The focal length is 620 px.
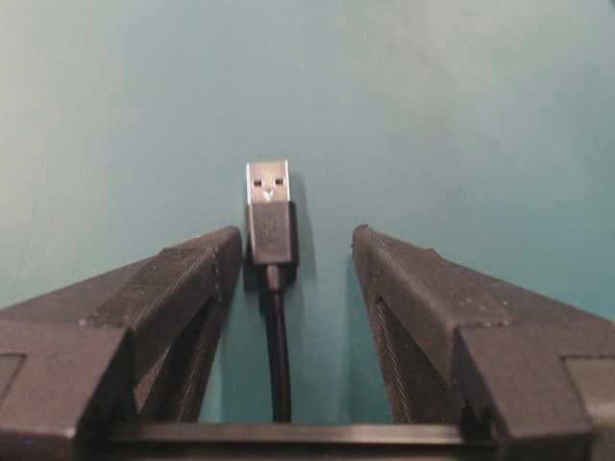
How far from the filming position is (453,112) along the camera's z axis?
15.4 centimetres

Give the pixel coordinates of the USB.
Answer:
(270, 219)

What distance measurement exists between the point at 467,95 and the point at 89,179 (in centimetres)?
9.4

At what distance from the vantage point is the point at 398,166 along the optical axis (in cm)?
15.1

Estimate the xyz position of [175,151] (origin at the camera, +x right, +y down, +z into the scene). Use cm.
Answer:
(-3.1, -2.1, 15.1)

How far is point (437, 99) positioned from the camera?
0.154 metres

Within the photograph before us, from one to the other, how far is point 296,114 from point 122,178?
1.75 inches

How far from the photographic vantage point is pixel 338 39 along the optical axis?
0.157 m

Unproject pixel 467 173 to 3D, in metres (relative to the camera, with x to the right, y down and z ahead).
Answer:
(0.039, -0.016, 0.151)

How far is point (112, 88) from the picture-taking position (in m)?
0.154

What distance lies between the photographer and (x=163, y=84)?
0.505 ft

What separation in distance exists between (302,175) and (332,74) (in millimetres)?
27

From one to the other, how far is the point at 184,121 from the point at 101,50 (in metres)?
0.029

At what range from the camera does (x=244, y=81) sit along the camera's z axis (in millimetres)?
154

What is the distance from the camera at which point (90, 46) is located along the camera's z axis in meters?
0.156
